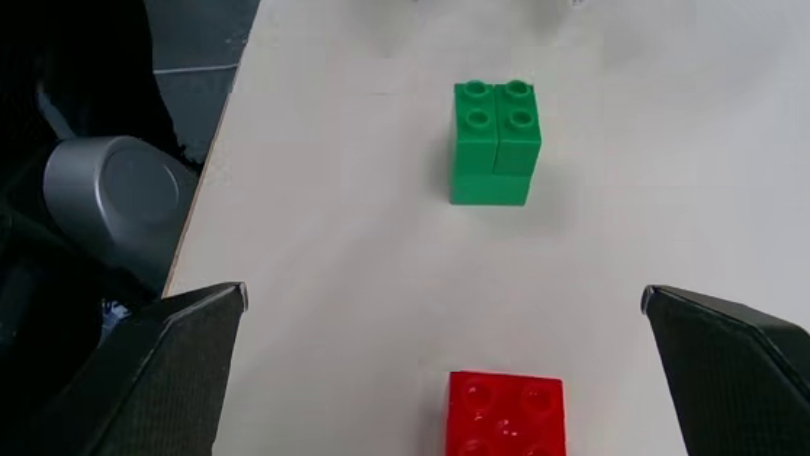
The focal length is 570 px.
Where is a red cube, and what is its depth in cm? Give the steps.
Pixel: (505, 442)
Opposite edges: (445, 440), (567, 451)
Apparent span = √((567 − 445)² + (451 − 440)²) = 122 px
Physical span ≈ 3.2 cm
Depth = focal length × physical span / apparent span = 570 × 3.2 / 122 = 15.0 cm
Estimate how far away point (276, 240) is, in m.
0.227
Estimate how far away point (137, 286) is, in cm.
38.7
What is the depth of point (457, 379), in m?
0.160
